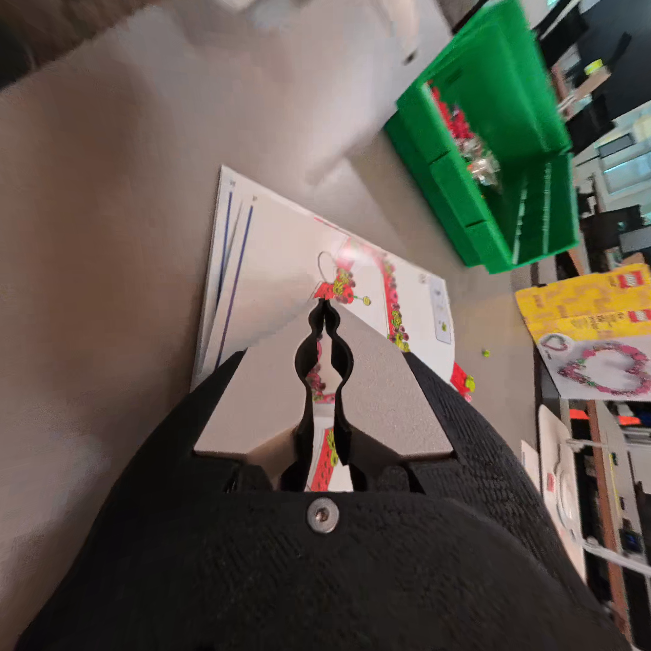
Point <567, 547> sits 14.8 inches from the camera.
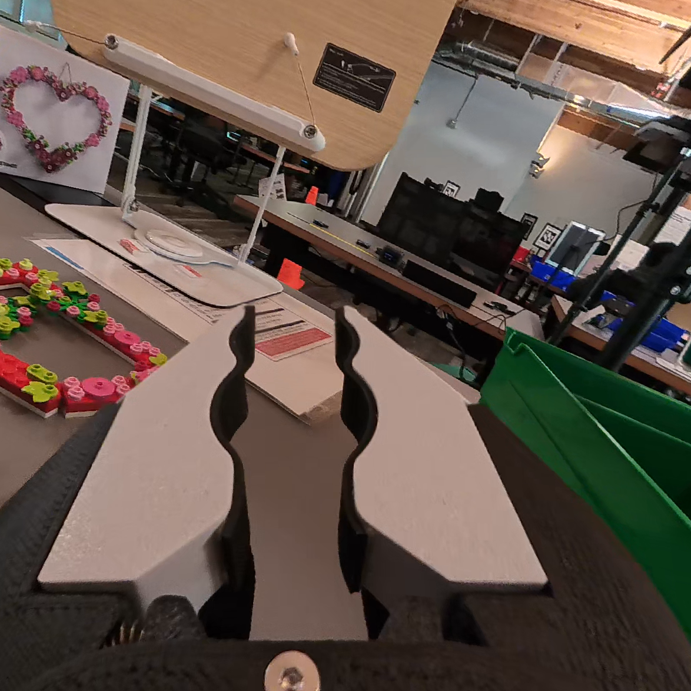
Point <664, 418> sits 14.5 inches from the camera.
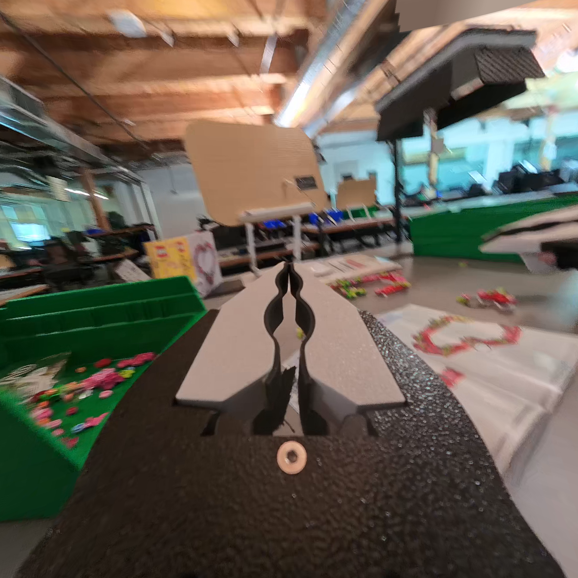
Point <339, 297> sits 4.1 inches from the camera.
